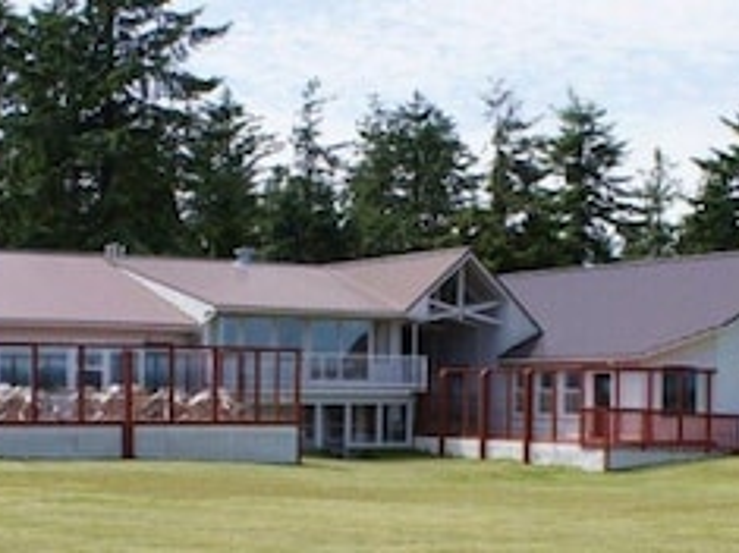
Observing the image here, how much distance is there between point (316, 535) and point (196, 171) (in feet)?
152

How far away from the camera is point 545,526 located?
20.1m

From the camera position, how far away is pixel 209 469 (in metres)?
32.1

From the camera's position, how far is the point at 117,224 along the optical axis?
203 ft

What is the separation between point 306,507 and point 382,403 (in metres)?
23.0

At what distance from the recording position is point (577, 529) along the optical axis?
64.3ft

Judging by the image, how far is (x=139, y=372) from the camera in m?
40.7

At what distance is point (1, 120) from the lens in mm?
64050

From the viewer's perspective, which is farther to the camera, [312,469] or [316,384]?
[316,384]

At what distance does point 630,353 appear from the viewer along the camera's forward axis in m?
42.3

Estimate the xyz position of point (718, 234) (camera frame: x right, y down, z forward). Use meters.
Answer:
(12.38, -1.51, 73.61)

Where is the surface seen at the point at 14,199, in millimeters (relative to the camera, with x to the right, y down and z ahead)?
(-10544, -2286, 61943)

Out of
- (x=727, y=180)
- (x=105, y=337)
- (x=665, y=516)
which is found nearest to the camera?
(x=665, y=516)

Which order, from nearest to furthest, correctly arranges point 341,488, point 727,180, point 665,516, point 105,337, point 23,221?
point 665,516
point 341,488
point 105,337
point 23,221
point 727,180

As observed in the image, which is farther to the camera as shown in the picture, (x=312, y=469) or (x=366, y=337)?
(x=366, y=337)

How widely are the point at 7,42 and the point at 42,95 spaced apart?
20.9ft

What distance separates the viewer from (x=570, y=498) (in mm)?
26132

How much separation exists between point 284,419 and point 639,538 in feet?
64.8

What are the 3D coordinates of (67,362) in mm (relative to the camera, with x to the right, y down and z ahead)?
(-6025, 1726, 41642)

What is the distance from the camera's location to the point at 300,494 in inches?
1032

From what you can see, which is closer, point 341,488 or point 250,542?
point 250,542

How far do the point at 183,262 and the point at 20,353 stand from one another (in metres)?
9.39

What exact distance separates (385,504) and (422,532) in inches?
192
